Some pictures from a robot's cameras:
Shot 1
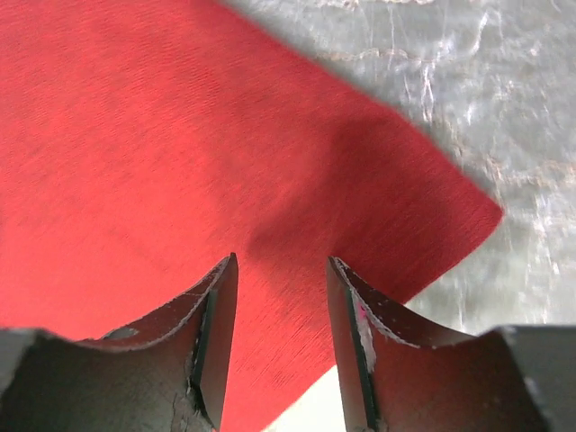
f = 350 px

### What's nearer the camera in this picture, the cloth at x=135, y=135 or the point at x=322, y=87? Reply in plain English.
Of the cloth at x=135, y=135 and the point at x=322, y=87, the one in front from the camera's view is the point at x=322, y=87.

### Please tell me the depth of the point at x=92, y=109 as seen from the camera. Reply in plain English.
The range from the camera to the point at x=92, y=109 is 159 mm.

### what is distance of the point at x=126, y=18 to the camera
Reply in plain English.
The point at x=126, y=18 has a depth from the camera of 142 mm.

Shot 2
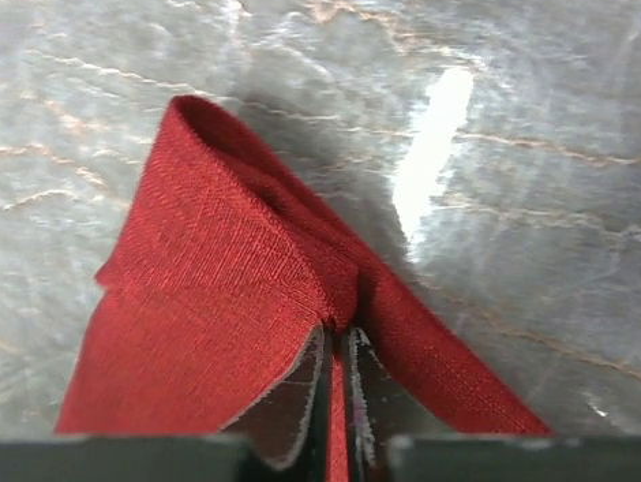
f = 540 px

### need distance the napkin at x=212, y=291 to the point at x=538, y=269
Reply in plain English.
Straight-line distance, the napkin at x=212, y=291 to the point at x=538, y=269: 102 mm.

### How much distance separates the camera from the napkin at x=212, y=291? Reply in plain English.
Measured from the camera, the napkin at x=212, y=291 is 177 mm away.

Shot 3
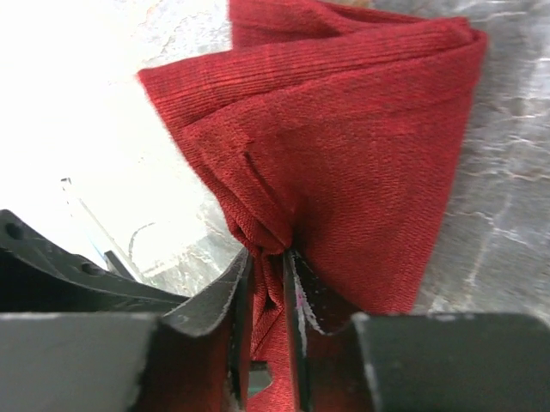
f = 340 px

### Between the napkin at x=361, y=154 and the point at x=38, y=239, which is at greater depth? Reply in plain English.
From the camera's viewpoint, the farther of the napkin at x=361, y=154 and the point at x=38, y=239 is the point at x=38, y=239.

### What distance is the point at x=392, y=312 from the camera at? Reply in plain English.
From the viewpoint of this photo, the point at x=392, y=312 is 125 mm away.

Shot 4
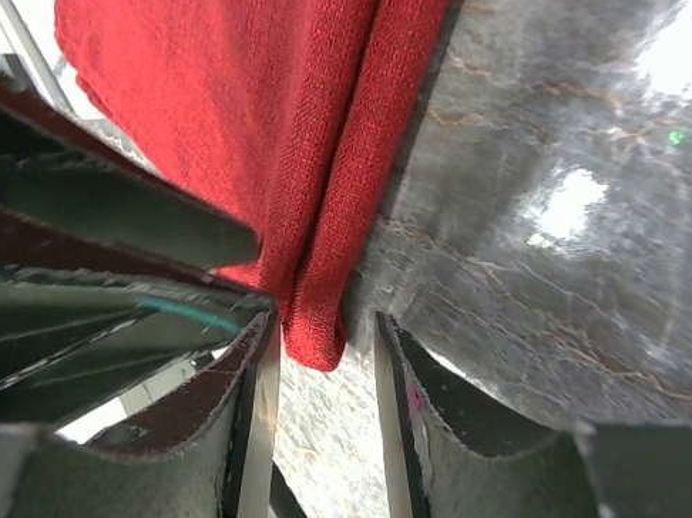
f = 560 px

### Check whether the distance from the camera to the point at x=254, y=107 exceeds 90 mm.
yes

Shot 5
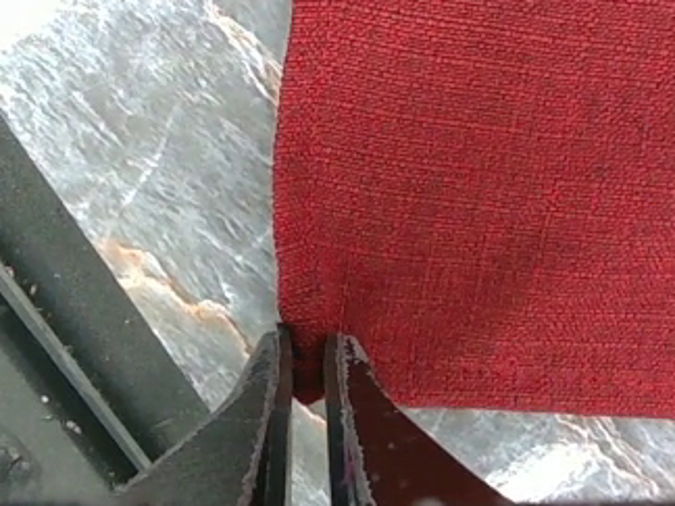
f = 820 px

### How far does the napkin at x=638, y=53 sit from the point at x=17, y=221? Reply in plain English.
The real-world distance between the point at x=17, y=221 and the napkin at x=638, y=53 is approximately 116 mm.

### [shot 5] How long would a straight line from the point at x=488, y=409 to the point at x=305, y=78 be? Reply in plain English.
The actual distance between the point at x=488, y=409 and the point at x=305, y=78 is close to 73 mm.

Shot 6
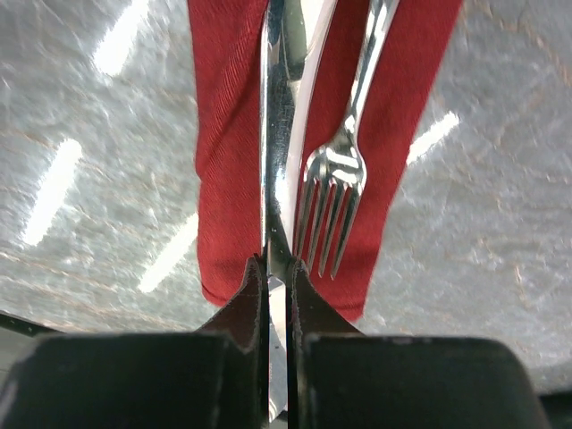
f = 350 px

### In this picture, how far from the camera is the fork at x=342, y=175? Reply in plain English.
From the lens, the fork at x=342, y=175 is about 154 mm away.

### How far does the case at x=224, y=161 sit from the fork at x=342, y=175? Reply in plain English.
The 3D distance between the fork at x=342, y=175 and the case at x=224, y=161 comes to 51 mm.

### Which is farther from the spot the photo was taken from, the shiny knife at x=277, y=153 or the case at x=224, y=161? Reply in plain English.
Checking the shiny knife at x=277, y=153 against the case at x=224, y=161, the farther from the camera turns out to be the case.

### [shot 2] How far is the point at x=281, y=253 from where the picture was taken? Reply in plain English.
Along the camera's viewing axis, the point at x=281, y=253 is 154 mm out.

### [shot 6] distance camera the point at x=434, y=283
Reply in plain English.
The estimated depth of the point at x=434, y=283 from the camera is 223 mm.

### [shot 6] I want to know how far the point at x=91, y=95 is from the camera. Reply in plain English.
The photo places the point at x=91, y=95 at a depth of 148 mm.

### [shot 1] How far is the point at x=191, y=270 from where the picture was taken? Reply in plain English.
The point at x=191, y=270 sits 175 mm from the camera.

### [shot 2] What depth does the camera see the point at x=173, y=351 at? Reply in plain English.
The camera is separated from the point at x=173, y=351 by 198 mm.

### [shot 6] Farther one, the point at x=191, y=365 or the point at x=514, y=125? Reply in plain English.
Of the point at x=191, y=365 and the point at x=514, y=125, the more distant from the viewpoint is the point at x=514, y=125.

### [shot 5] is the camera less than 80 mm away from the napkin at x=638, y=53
no

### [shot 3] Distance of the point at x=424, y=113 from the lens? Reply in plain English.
The photo places the point at x=424, y=113 at a depth of 88 mm.

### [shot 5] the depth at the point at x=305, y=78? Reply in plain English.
In camera coordinates, the point at x=305, y=78 has a depth of 143 mm.

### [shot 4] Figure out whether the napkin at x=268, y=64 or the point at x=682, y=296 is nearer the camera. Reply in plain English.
Of the point at x=682, y=296 and the napkin at x=268, y=64, the lower depth value goes to the point at x=682, y=296.

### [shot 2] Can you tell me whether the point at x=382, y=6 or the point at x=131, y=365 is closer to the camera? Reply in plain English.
In the comparison between the point at x=382, y=6 and the point at x=131, y=365, the closer to the camera is the point at x=382, y=6.

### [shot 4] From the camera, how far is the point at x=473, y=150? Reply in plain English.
The range from the camera to the point at x=473, y=150 is 126 mm.

